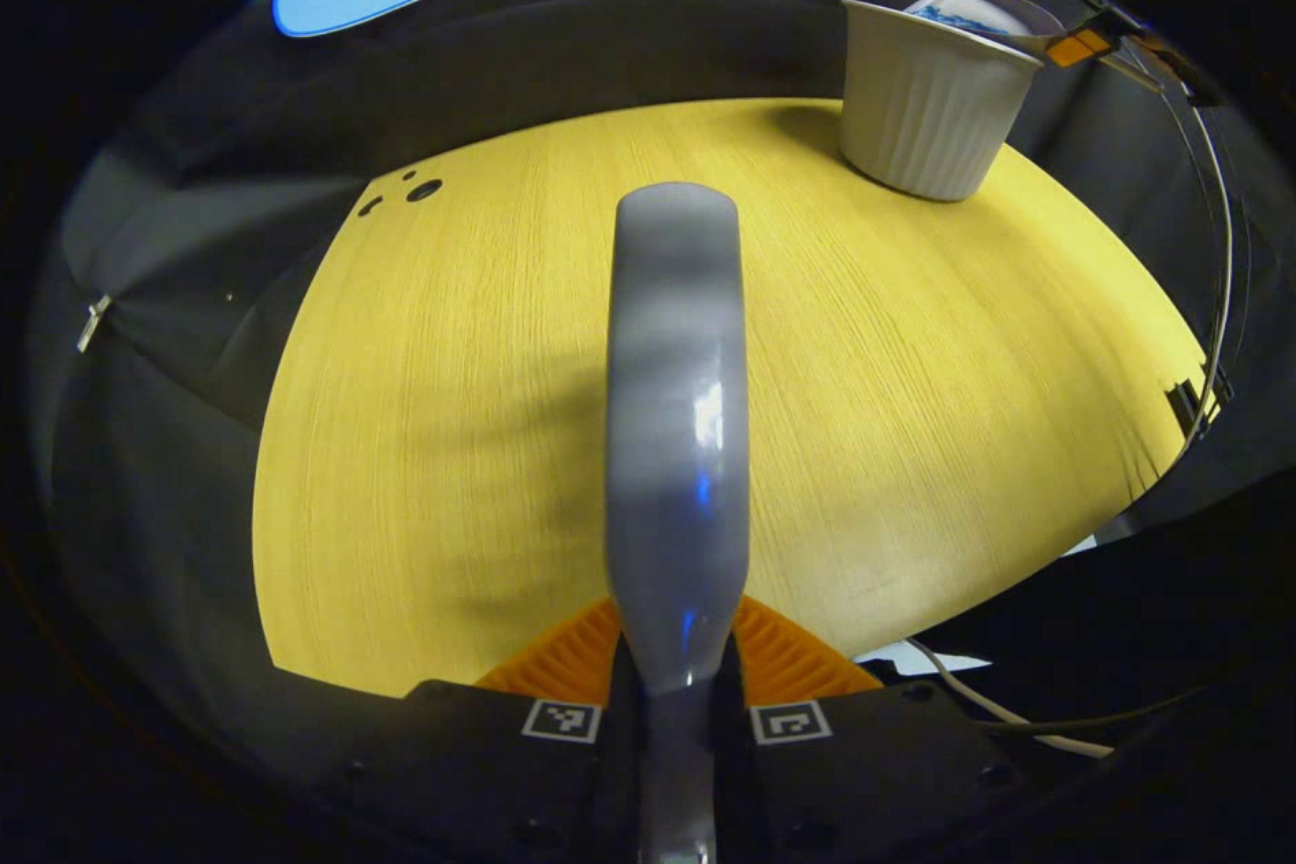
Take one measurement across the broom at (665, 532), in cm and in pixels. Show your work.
Actual size ~ 3.8 cm
Edges: (606, 532), (749, 532)
Apparent size = 749 - 606 = 143 px
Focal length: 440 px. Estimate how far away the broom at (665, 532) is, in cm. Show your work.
Distance = focal length * actual size / apparent size = 440 * 3.8 / 143 = 11.7 cm
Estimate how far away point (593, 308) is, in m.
0.339
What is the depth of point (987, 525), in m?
0.234
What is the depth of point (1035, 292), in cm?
33.2
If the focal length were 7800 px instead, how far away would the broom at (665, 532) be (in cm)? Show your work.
Distance = focal length * actual size / apparent size = 7800 * 3.8 / 143 = 207.3 cm
